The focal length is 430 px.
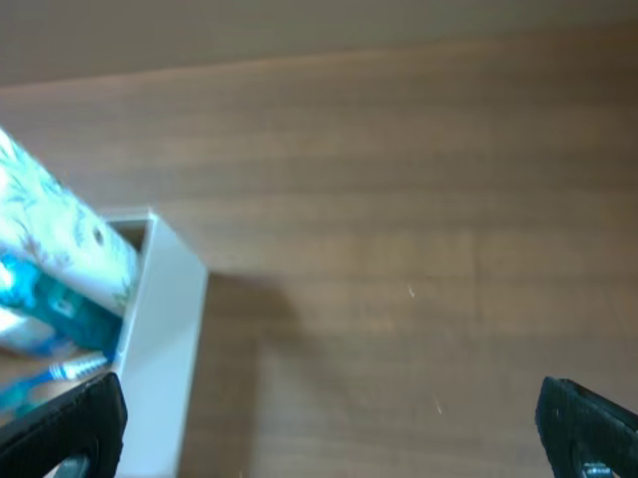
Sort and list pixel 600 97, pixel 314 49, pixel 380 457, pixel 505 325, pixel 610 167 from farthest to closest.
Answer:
pixel 314 49
pixel 600 97
pixel 610 167
pixel 505 325
pixel 380 457

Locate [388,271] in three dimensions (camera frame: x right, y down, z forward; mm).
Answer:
(65, 30, 397)

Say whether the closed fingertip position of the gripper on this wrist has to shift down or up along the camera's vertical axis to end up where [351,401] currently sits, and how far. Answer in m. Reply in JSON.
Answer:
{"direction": "down", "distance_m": 0.096}

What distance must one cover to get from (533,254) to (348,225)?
17.4 cm

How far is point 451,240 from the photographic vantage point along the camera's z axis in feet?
1.316

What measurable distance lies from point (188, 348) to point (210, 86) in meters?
0.358

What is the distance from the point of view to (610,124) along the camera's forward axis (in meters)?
0.436

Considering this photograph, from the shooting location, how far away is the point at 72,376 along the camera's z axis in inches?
15.32

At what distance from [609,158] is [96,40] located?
63.3 centimetres

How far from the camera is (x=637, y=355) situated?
1.056ft

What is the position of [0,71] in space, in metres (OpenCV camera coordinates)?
(-0.454, -0.240, 0.635)

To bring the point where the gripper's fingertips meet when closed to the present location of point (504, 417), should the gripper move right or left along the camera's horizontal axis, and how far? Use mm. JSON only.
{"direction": "right", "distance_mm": 136}

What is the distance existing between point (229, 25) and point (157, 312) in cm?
38.9

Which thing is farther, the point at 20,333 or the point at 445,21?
the point at 445,21

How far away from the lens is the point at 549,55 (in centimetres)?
50.1

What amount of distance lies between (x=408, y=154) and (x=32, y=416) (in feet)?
1.418

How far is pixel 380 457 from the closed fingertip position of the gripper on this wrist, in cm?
26.5

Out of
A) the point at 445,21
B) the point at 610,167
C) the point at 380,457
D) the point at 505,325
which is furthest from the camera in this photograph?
the point at 445,21

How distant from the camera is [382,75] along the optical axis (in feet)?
1.744

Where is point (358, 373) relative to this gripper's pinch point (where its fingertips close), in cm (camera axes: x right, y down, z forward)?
(2.8, 7.7, 26.1)

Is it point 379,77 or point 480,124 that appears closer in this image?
point 480,124

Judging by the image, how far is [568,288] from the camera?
1.175 ft

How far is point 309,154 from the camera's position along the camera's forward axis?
48.7 centimetres

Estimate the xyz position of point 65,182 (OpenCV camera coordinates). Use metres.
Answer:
(-0.304, -0.068, 0.532)

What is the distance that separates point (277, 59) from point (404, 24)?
0.569 feet

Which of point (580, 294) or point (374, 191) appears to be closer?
point (580, 294)

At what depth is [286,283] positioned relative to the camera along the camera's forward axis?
0.410 meters
